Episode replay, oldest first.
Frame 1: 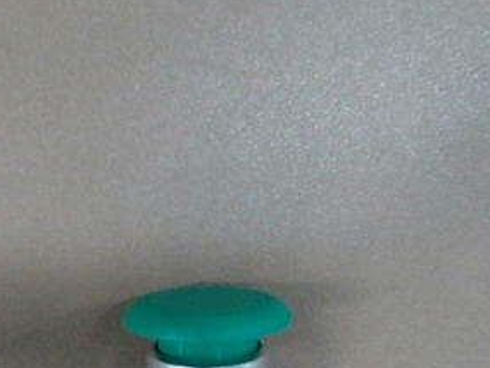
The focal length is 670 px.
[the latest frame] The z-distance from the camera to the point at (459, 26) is 176 millimeters.
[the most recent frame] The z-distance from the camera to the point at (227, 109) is 172 millimeters.
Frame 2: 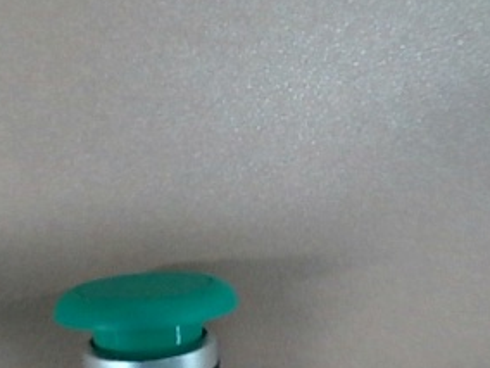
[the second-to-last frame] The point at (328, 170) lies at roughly 174 millimeters from the camera.
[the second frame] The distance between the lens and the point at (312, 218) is 168 millimeters.
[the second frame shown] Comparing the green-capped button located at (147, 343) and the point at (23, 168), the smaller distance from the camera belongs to the green-capped button located at (147, 343).
